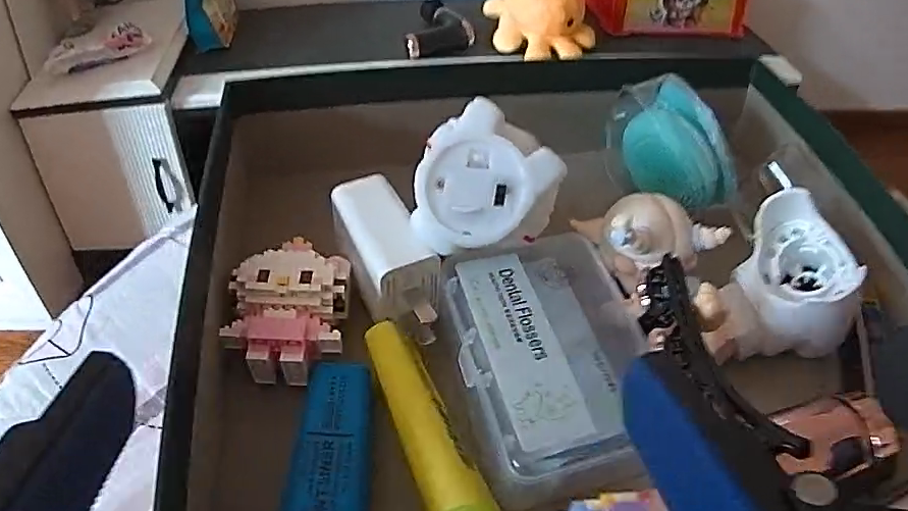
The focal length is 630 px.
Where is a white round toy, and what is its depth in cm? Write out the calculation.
Location: (481, 176)
Edges: (426, 148), (536, 235)
Size in the image = √((536 - 426)² + (235 - 148)²) = 140 px
True size ≈ 4.8 cm
Distance from the camera = focal length · true size / size in the image = 630 · 4.8 / 140 = 21.6 cm
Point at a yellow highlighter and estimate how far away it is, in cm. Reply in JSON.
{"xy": [442, 465], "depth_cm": 16.9}
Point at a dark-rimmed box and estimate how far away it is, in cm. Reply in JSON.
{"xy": [199, 287], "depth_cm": 19.6}
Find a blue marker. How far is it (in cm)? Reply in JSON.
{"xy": [324, 488], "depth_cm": 17.0}
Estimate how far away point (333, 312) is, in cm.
21.9
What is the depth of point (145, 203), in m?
1.104
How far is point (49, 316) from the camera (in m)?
1.072
